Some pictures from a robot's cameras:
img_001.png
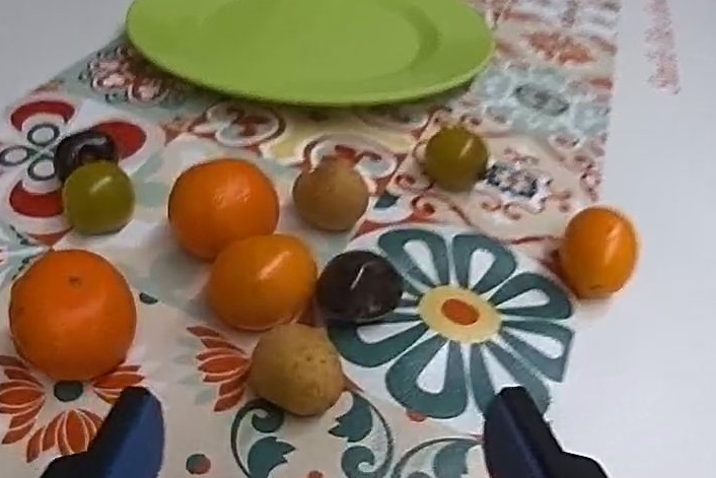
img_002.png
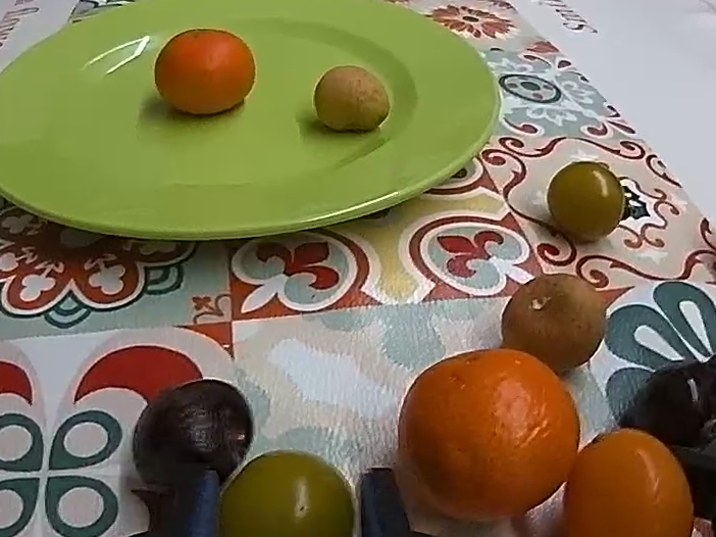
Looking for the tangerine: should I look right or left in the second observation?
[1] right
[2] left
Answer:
[2]
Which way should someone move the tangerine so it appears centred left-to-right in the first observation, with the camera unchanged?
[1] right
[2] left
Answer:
[1]
